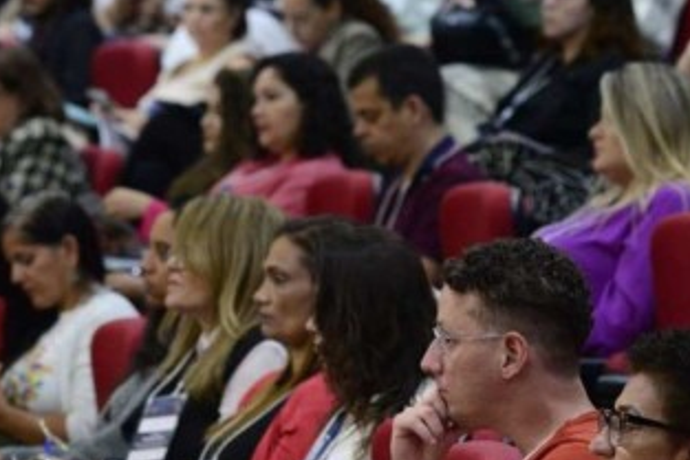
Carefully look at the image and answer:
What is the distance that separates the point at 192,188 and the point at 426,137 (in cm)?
118

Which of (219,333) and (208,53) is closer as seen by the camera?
(219,333)

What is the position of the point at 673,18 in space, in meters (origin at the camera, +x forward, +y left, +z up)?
(10.83, -0.88, 0.57)

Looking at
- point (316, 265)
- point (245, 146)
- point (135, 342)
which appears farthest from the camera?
point (245, 146)

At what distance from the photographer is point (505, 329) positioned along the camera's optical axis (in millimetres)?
5355

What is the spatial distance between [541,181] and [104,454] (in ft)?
4.53

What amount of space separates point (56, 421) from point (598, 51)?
182 centimetres

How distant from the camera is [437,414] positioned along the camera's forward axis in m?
5.49

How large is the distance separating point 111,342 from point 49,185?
200 centimetres

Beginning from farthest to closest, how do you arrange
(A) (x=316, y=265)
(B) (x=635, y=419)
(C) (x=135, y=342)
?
1. (C) (x=135, y=342)
2. (A) (x=316, y=265)
3. (B) (x=635, y=419)

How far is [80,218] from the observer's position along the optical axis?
348 inches

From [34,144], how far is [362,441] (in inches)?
174

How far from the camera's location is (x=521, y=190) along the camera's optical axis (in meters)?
8.73

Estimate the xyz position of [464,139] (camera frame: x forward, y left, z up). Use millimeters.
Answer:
(10102, -299, 227)

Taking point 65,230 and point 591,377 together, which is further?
point 65,230

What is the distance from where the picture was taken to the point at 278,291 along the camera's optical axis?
681 centimetres

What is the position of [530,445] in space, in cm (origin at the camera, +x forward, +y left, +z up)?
(537, -25, -29)

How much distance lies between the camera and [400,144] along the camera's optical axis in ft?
29.1

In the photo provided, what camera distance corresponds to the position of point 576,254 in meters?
7.66

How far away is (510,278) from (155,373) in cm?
267

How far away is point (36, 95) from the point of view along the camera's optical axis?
35.4ft

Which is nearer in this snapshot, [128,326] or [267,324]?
[267,324]

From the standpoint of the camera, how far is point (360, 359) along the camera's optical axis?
20.5 ft
